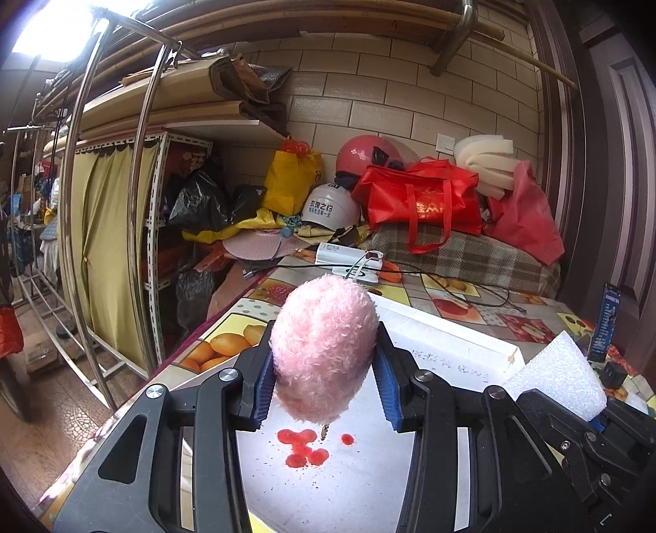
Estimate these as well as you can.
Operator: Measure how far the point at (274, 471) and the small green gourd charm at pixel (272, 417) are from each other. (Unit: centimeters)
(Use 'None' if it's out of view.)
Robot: None
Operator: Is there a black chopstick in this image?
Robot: no
